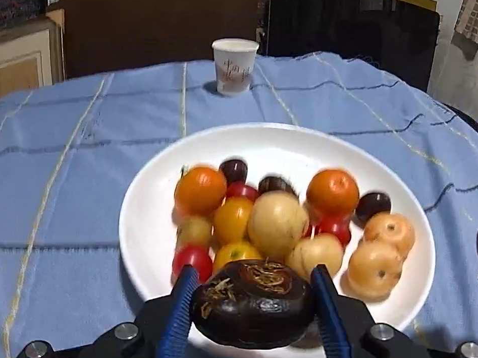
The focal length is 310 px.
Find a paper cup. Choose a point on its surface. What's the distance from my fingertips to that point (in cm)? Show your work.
Where the fingertips would meet: pixel (252, 277), depth ~ 13.1 cm
Paper cup: pixel (235, 66), depth ~ 44.4 cm
Ahead = object depth - fingertip depth = 44.4 - 13.1 = 31.3 cm
Right of the fingertips ~ -2.7 cm
Down from the fingertips ~ -23.3 cm
Total distance = sqrt(ahead**2 + right**2 + down**2) = sqrt(31.3**2 + (-2.7)**2 + (-23.3)**2) = 39.1 cm
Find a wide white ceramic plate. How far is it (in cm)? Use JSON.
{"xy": [152, 187], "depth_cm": 25.6}
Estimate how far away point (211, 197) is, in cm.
23.5
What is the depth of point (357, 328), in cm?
8.4
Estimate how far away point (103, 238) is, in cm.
24.6
